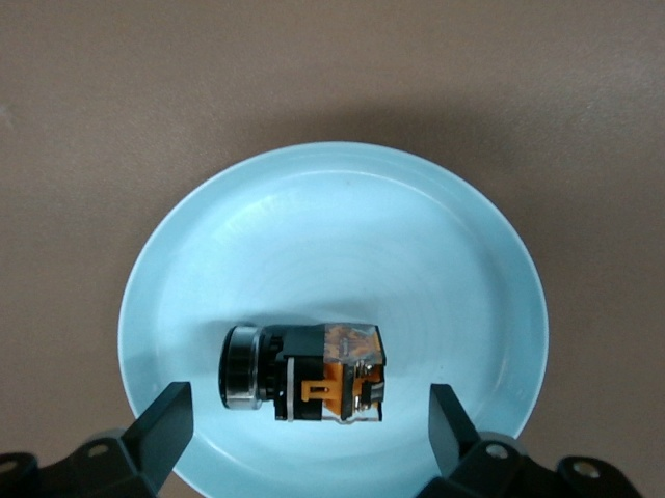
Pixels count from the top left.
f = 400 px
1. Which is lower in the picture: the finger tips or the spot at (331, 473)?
the spot at (331, 473)
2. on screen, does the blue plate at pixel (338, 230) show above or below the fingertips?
above
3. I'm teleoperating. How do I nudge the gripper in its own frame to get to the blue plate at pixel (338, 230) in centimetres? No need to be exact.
1 right, 7 up, 2 forward
